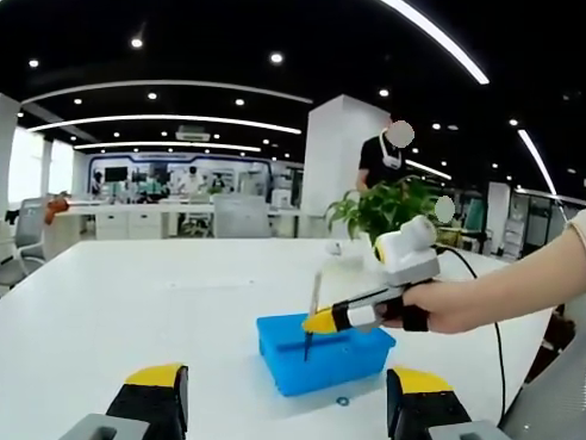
Q1. For the point at x=331, y=123 and the potted plant at x=382, y=209, how much farther from the camera is the first in m? Leave out the unit.
A1. 2.78

Q2. For the point at x=286, y=132 and the point at x=406, y=190, how much farther from the camera is the first in m? Leave out the unit.
A2. 4.52

Q3. For the point at x=168, y=101 and the point at x=161, y=355, how much farther from the camera is the first in m? Leave out the unit.
A3. 3.64

Q4. For the point at x=144, y=211 and the point at x=224, y=218, how much farther from the camera is the first in m? Leave out the unit.
A4. 0.52

Q5. What's the straight distance from the point at x=406, y=190 over to the potted plant at x=382, y=209 in m? Leave out the unit.
A5. 0.12

Q6. Tell me how far it is between the point at x=224, y=218 and the point at x=161, y=355. Measure in m. Leave out the unit.
A6. 1.57

